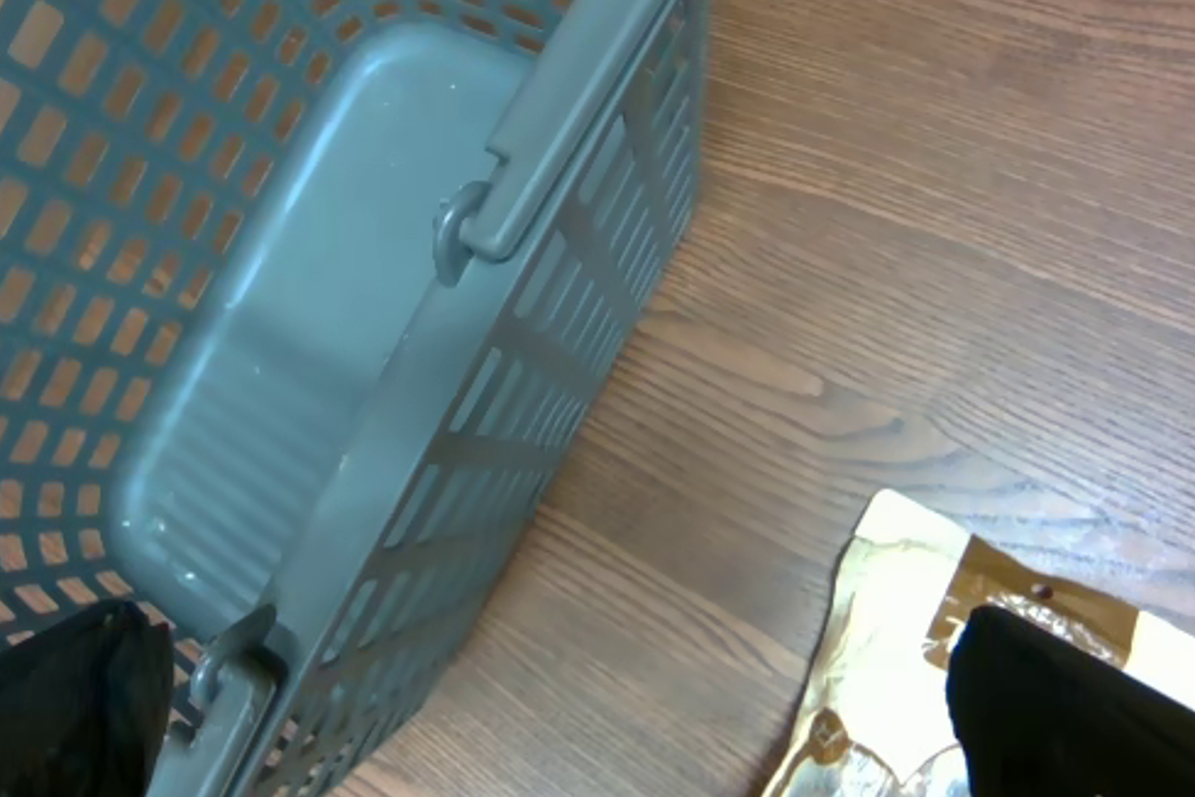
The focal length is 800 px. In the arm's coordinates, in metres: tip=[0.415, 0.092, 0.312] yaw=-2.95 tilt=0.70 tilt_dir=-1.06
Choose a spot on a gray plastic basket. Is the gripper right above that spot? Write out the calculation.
Gray plastic basket: pixel (223, 194)
Going straight down, the gripper lands at: (700, 561)
Offset right in the picture ≈ -0.248 m
Offset up in the picture ≈ 0.195 m
Picture right, in the arm's axes = (cos(yaw), sin(yaw)) = (cos(-2.95), sin(-2.95)) = (-0.982, -0.190)
Picture up, in the arm's axes = (-sin(yaw), cos(yaw)) = (0.190, -0.982)
Move = offset right · picture right + offset up · picture up = -0.248 · (-0.982, -0.190) + 0.195 · (0.190, -0.982) = (0.281, -0.144) m
Goal = tip + move = (0.415, 0.092) + (0.281, -0.144) = (0.696, -0.052) m
Length of the move = √(0.281² + (-0.144)²) = 0.316 m
Lined up (within 0.02 m)? 0.316 ≥ 0.02, so no
